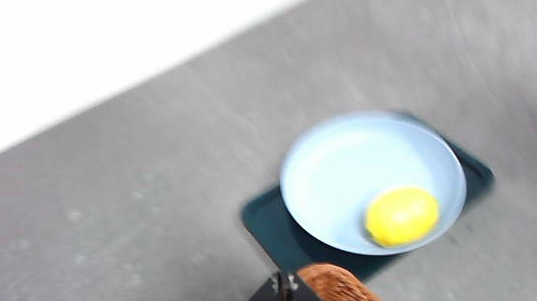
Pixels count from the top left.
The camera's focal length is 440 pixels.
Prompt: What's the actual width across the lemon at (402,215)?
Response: Side to side, the width of the lemon at (402,215) is about 7.7 centimeters.

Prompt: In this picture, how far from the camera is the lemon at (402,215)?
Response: In camera coordinates, the lemon at (402,215) has a depth of 44.7 centimeters.

